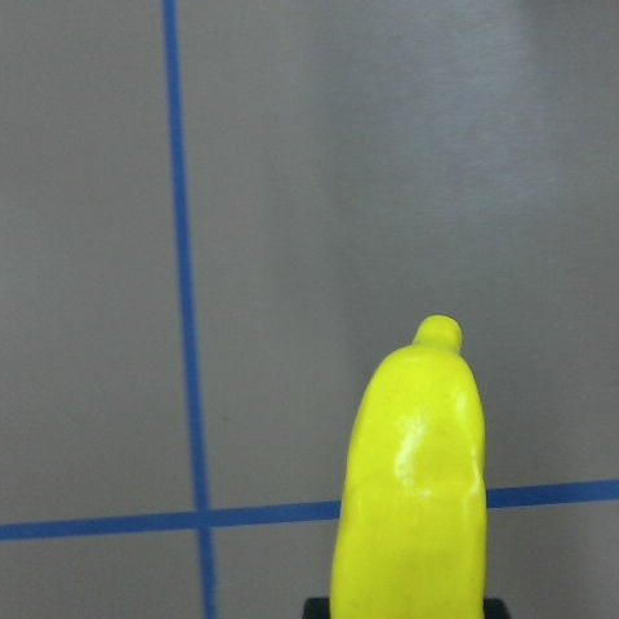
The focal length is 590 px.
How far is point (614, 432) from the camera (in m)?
0.31
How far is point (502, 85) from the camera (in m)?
0.36
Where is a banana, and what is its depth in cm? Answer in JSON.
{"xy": [410, 560], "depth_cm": 12.5}
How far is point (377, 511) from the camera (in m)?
0.13
